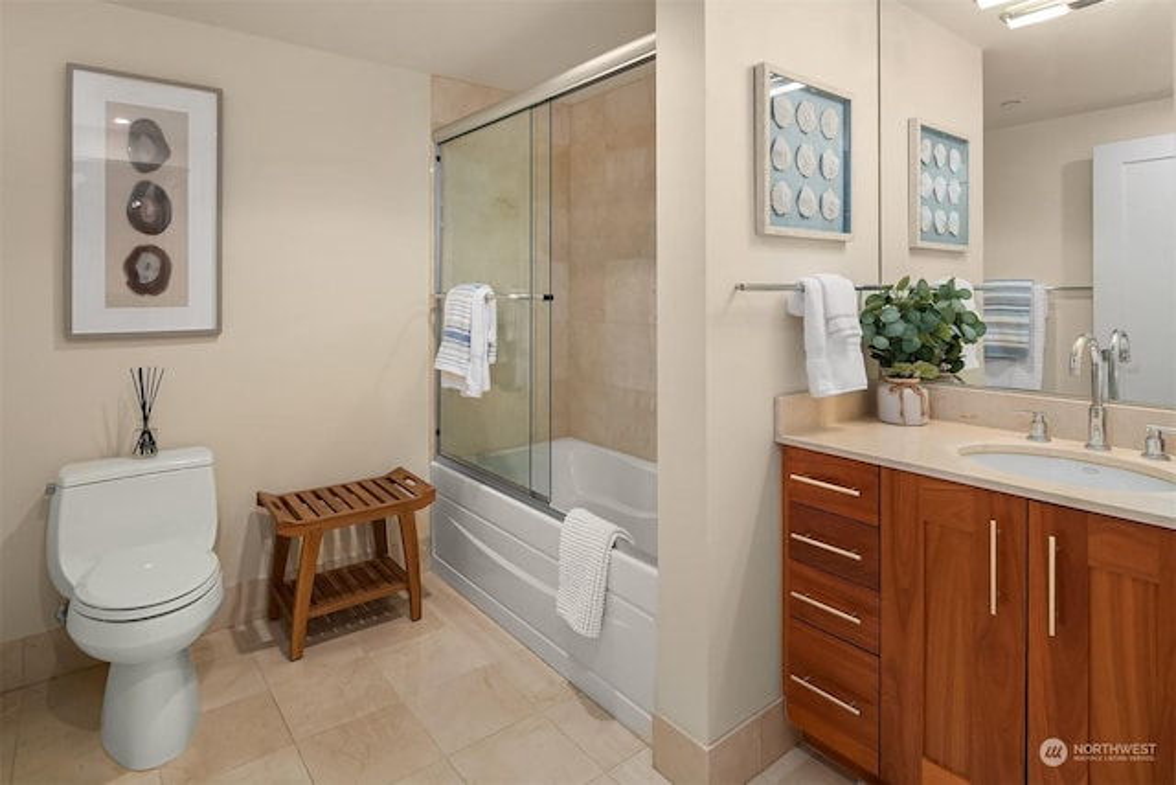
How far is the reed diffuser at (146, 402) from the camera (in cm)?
243.9
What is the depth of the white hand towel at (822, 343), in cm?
181.4
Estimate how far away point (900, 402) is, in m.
2.031
